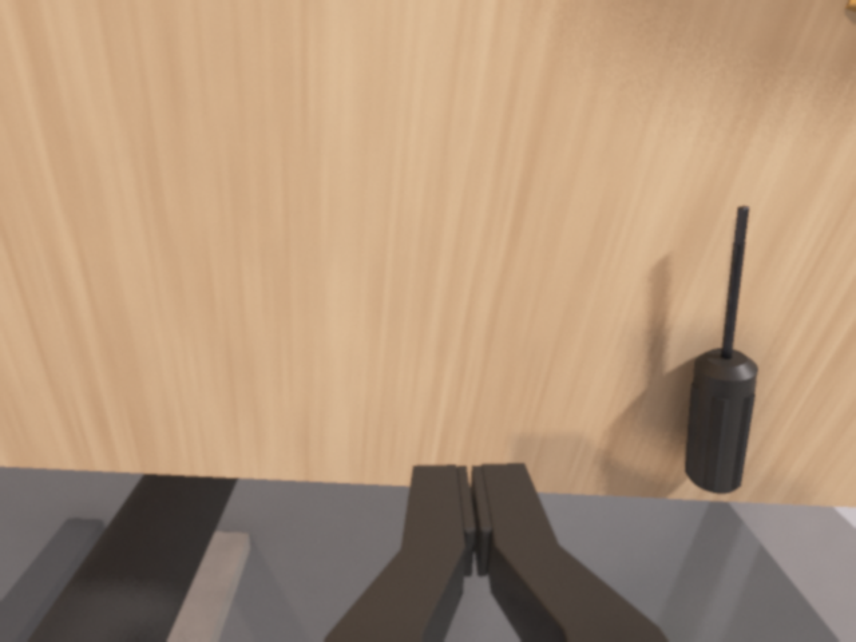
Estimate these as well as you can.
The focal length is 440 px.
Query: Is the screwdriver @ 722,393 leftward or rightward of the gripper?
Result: right
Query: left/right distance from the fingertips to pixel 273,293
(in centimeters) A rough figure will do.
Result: left 5 cm
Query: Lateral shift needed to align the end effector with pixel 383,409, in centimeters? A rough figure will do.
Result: left 2 cm
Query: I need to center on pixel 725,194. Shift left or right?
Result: right
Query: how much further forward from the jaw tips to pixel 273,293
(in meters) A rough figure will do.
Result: 0.05 m
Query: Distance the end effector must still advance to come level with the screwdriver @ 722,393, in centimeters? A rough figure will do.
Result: 4 cm
